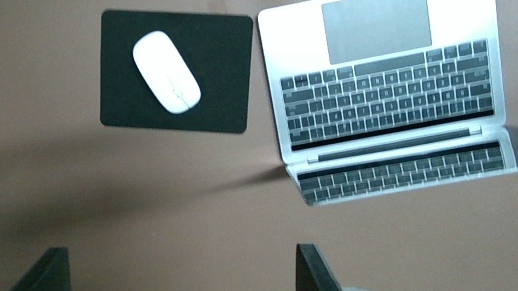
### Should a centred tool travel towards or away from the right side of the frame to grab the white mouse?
Away from

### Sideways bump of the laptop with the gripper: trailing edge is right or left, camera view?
Left

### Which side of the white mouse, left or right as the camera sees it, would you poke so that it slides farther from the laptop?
Right

